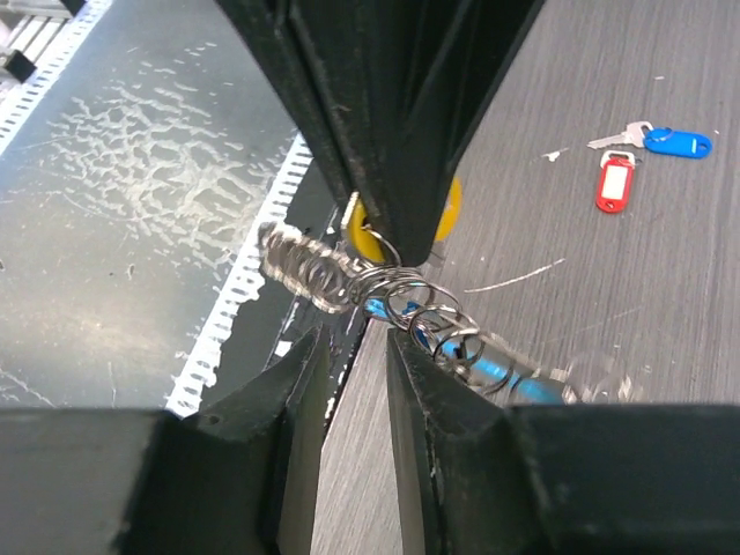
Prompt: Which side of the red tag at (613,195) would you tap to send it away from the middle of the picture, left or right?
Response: Left.

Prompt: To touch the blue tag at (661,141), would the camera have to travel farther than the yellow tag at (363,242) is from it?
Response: Yes.

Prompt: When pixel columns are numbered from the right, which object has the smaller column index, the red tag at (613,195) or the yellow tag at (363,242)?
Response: The red tag.

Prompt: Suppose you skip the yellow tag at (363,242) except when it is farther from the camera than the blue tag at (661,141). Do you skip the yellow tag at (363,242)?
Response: Yes.

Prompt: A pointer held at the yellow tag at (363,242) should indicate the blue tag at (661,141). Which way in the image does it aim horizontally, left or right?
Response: Right.

